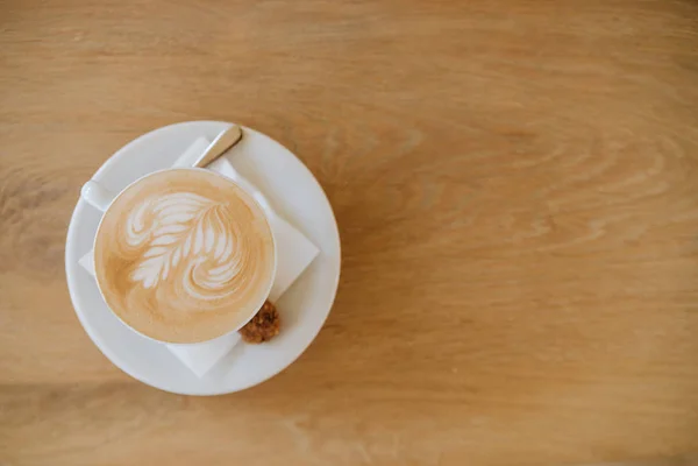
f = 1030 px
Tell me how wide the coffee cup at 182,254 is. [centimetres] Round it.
9 cm.
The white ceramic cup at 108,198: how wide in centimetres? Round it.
9 cm.
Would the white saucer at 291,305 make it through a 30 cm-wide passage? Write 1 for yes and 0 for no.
1
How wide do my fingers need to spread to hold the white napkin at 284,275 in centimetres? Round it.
11 cm.
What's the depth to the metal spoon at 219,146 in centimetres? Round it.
58 cm.
